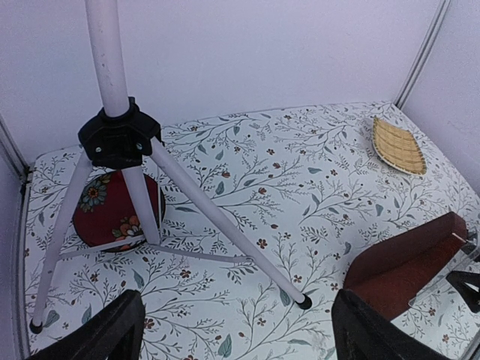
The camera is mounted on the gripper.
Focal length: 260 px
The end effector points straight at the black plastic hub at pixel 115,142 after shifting 3.4 inches left and 1.5 inches up.
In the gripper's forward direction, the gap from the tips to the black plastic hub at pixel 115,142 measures 3.9 inches.
